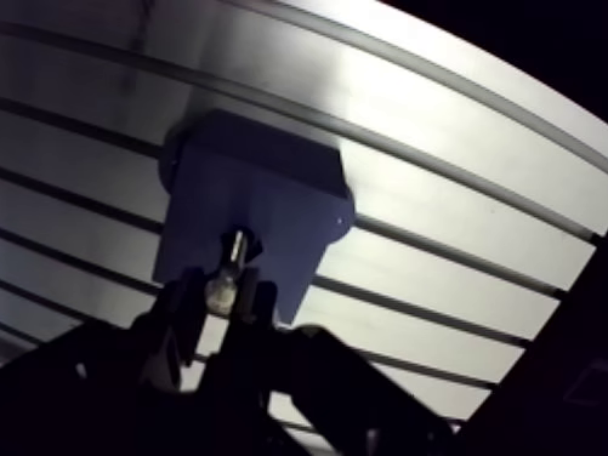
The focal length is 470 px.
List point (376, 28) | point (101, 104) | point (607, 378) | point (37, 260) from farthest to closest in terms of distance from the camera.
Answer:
point (607, 378)
point (37, 260)
point (101, 104)
point (376, 28)

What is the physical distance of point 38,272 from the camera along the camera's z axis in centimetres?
30.9

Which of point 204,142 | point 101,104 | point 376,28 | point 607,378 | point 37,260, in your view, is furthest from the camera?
point 607,378

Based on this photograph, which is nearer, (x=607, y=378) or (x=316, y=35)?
(x=316, y=35)

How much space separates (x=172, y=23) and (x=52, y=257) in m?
0.188

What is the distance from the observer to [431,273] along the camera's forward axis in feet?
0.985

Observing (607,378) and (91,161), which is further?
(607,378)

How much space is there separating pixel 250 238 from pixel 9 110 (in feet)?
0.633

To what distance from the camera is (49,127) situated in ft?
0.845

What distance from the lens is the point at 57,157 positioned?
267 mm

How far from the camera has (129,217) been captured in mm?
292

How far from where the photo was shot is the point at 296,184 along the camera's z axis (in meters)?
0.198

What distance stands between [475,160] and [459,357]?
0.519 ft

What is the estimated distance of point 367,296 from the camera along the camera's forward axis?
31.5cm

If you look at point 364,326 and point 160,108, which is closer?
point 160,108

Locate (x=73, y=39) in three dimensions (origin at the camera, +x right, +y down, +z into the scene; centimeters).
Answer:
(-13.8, -11.4, 23.8)

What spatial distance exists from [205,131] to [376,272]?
149mm

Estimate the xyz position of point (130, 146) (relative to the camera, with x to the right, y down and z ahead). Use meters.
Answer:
(-0.106, -0.050, 0.268)

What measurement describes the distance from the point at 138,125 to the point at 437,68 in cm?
17.5

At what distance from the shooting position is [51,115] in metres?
0.260

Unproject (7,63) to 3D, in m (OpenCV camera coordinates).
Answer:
(-0.186, -0.105, 0.236)

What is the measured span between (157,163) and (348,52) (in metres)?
0.129

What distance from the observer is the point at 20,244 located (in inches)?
11.77
